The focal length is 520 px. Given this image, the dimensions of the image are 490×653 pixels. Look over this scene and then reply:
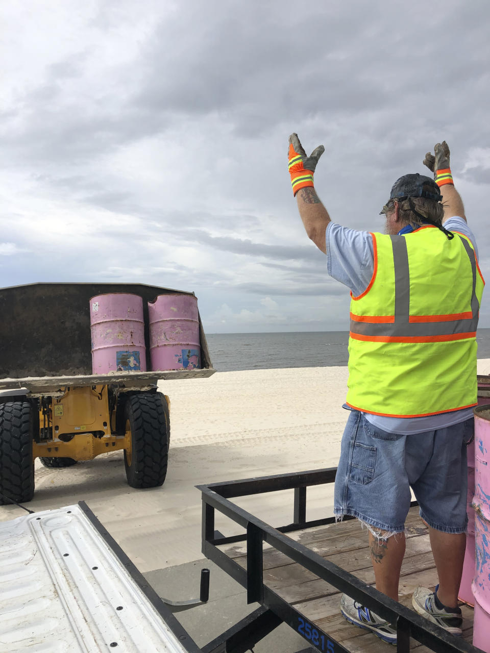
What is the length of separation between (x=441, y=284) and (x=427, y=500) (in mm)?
1006

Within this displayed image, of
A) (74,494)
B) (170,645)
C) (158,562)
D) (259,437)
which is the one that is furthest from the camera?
(259,437)

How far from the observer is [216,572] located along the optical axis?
4.18 metres

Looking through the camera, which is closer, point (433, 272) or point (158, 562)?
point (433, 272)

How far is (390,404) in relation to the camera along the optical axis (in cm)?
221

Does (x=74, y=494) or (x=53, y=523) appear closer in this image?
(x=53, y=523)

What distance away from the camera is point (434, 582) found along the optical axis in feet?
9.49

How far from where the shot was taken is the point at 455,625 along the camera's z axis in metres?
2.41

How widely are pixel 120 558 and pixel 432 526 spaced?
1409mm

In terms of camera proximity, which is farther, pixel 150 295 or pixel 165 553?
pixel 150 295

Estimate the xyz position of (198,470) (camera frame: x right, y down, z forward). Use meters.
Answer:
(-0.65, 2.04, 7.34)

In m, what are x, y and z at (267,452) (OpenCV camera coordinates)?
(0.36, 2.05, 8.45)

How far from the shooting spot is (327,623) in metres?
2.52

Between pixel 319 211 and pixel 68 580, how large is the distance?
1.83 meters

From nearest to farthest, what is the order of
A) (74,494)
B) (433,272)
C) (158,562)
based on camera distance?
(433,272), (158,562), (74,494)

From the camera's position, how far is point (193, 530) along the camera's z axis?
5.16 meters

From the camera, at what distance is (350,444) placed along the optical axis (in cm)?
234

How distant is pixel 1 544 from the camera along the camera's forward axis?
2.24m

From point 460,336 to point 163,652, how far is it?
166 cm

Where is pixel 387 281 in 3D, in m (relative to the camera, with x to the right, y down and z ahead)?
(0.59, -0.19, 2.16)

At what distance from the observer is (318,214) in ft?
7.80

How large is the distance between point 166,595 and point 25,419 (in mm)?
2807

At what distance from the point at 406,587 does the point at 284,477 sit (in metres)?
0.92
